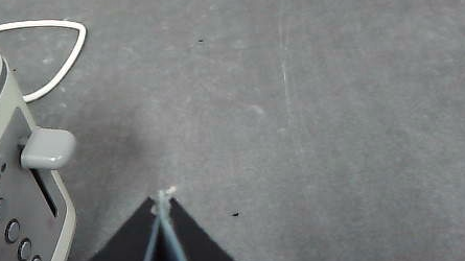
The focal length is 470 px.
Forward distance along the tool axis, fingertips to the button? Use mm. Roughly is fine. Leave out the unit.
117
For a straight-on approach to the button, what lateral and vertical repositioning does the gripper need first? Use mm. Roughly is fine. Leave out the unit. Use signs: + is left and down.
90, 90
